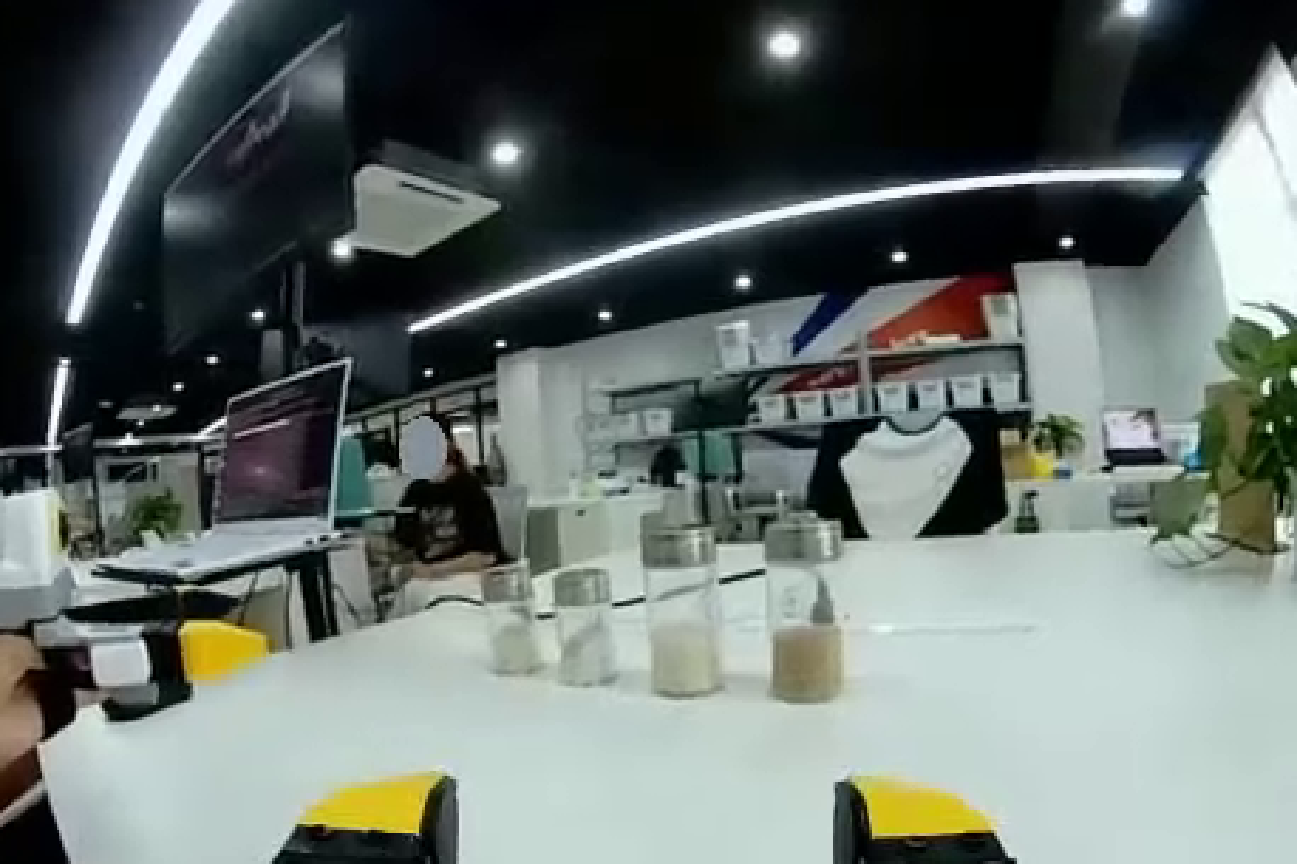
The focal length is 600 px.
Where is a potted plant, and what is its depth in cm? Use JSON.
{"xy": [1057, 437], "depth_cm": 257.7}
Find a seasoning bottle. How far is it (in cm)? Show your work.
Pixel: (805, 545)
Endpoints: (768, 610), (839, 610)
Apparent span = 839 − 768 = 71 px
True span ≈ 4.8 cm
Distance from the camera = focal length × true span / apparent span = 600 × 4.8 / 71 = 40.6 cm
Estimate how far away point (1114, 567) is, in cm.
61.9
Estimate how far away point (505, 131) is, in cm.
275.6
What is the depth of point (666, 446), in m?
5.68
